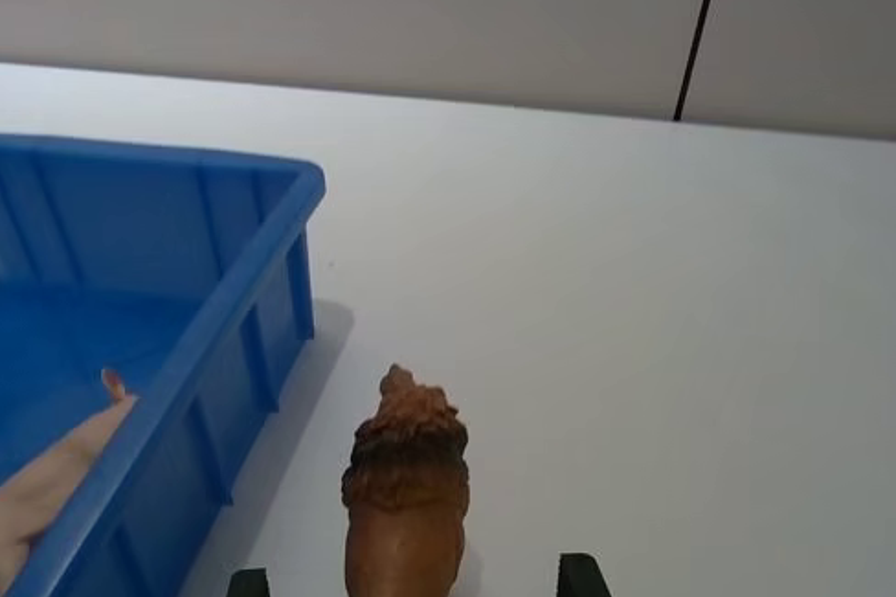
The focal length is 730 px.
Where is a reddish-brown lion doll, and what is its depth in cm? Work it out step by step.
Location: (401, 529)
Edges: (345, 548), (463, 555)
Span in the image = √((463 − 345)² + (555 − 548)²) = 118 px
Physical span ≈ 3.0 cm
Distance = focal length × physical span ÷ span in the image = 730 × 3.0 ÷ 118 = 18.6 cm
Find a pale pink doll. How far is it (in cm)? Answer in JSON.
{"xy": [39, 498], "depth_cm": 21.4}
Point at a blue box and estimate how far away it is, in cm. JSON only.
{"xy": [87, 151], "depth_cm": 29.6}
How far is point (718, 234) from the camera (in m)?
0.372
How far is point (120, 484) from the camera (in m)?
0.166
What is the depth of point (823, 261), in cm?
35.1
